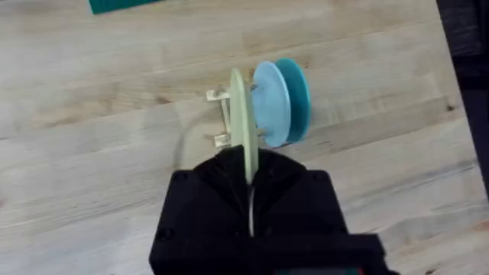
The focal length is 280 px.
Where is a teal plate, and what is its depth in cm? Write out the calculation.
Position in the image: (291, 71)
Opposite edges: (289, 58), (301, 138)
Size in the image = sqrt((301 - 289)^2 + (138 - 58)^2) = 81 px
Real size ≈ 10.1 cm
Distance from the camera = focal length * real size / size in the image = 280 * 10.1 / 81 = 34.9 cm
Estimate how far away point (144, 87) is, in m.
0.411
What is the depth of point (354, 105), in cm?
46.7
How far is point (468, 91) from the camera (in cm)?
93.2
